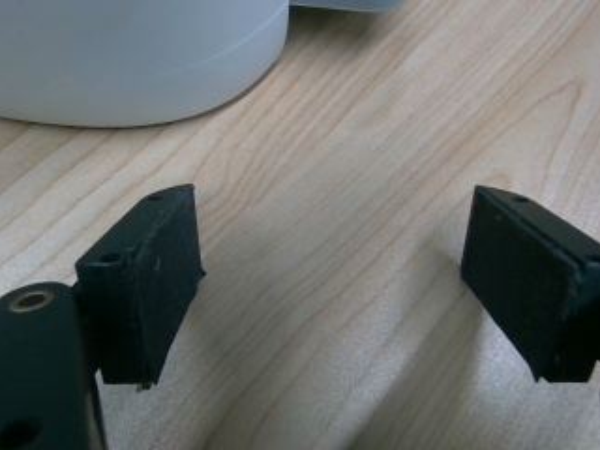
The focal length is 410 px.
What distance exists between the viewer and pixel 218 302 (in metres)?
0.100

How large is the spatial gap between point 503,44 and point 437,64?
0.088 ft

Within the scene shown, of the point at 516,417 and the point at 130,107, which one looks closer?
the point at 516,417

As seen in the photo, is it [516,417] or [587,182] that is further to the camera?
[587,182]

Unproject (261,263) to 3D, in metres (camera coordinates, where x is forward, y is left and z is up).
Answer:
(0.105, 0.010, -0.010)

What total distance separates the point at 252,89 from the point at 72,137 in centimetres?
5.6

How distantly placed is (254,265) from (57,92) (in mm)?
69

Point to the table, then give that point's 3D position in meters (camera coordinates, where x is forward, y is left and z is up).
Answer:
(359, 141), at (0.121, -0.018, 0.025)

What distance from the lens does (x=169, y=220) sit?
7.7 cm

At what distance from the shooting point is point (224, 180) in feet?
0.378

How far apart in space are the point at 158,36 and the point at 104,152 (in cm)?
4.1

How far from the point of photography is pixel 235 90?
4.79 inches

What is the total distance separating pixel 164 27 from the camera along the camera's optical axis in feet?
0.309

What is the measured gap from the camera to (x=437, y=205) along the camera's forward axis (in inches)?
4.42

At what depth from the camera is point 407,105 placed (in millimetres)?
127

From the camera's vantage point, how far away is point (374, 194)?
11.4cm

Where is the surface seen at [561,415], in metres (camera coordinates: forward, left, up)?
(0.089, -0.058, -0.042)
